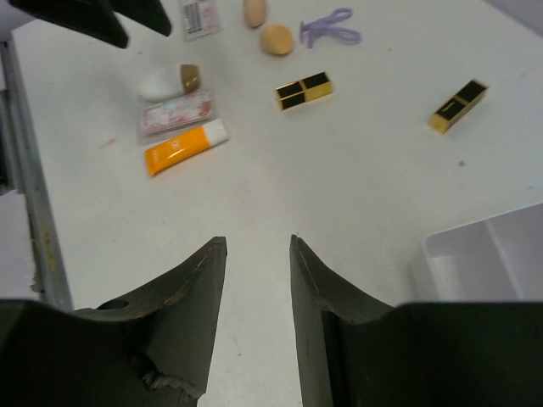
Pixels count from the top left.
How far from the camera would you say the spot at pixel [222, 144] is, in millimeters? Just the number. 455
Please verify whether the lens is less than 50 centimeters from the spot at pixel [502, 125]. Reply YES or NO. YES
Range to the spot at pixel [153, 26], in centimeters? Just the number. 35.4
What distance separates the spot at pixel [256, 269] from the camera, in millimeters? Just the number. 372
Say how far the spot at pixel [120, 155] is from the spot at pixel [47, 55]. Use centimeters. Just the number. 31.5
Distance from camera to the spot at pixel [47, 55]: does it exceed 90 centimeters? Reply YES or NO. NO
